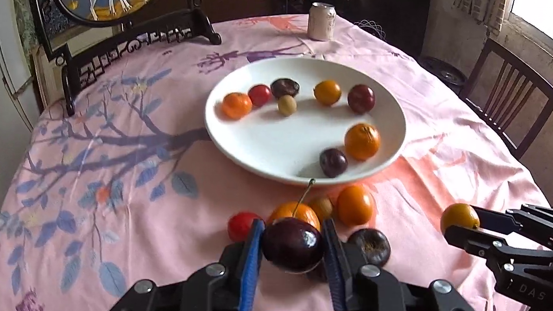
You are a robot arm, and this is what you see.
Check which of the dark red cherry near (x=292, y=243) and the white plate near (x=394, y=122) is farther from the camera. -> the white plate
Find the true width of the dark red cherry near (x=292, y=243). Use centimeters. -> 2.9 cm
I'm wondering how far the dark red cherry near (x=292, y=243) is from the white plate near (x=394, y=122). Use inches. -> 9.9 in
